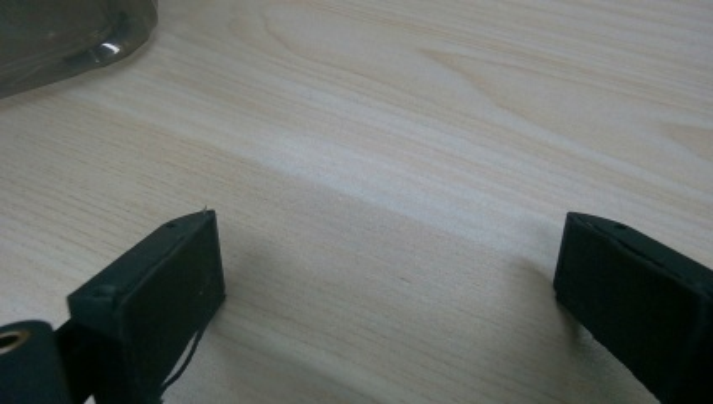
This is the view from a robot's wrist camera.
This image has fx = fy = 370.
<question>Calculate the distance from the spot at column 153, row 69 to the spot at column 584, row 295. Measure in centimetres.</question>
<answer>The distance is about 15.6 cm.</answer>
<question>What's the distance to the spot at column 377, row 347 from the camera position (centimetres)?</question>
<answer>Roughly 9.2 cm from the viewpoint.</answer>
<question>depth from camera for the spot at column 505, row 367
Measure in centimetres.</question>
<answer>Estimated at 9.0 cm.</answer>
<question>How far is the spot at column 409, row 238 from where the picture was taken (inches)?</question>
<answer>I'd estimate 4.2 in.</answer>
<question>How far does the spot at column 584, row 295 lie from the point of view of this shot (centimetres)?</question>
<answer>It's about 7.8 cm away.</answer>
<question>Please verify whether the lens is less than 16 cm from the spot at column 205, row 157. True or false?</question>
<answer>True.</answer>
